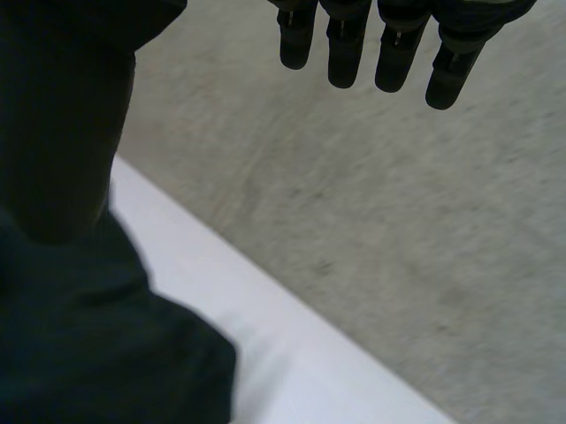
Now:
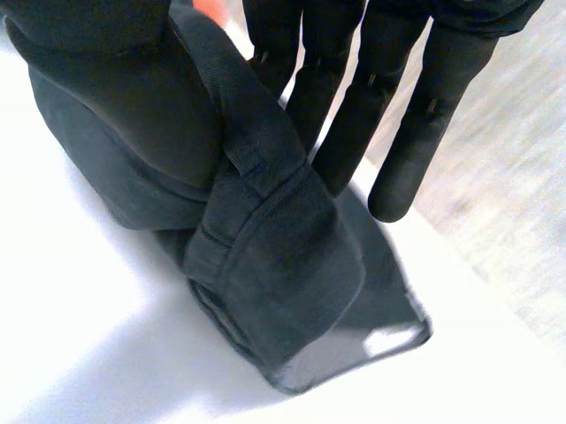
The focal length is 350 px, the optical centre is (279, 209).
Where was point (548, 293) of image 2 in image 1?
[418, 340]
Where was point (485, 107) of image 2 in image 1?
[320, 171]
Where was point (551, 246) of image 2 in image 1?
[407, 291]
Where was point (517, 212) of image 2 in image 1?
[371, 265]
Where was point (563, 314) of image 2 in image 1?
[435, 358]
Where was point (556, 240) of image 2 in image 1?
[409, 285]
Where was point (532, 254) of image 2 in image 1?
[395, 304]
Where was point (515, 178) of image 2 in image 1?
[361, 233]
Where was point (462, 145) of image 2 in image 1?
[309, 209]
